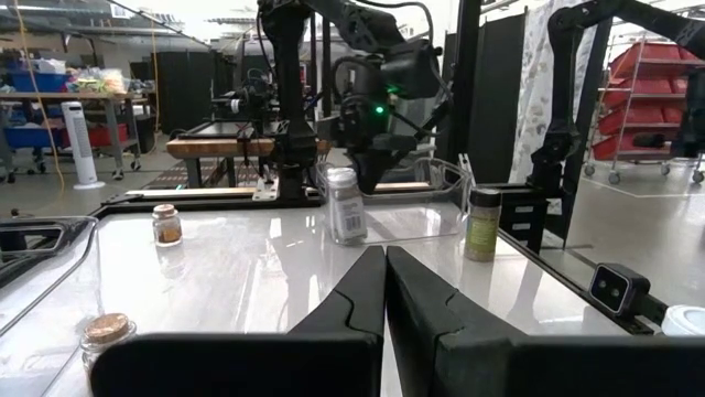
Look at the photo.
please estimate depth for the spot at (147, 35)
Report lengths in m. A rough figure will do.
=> 4.2m
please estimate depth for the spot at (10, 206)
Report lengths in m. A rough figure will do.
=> 3.3m
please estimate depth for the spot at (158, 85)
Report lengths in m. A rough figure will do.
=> 4.3m
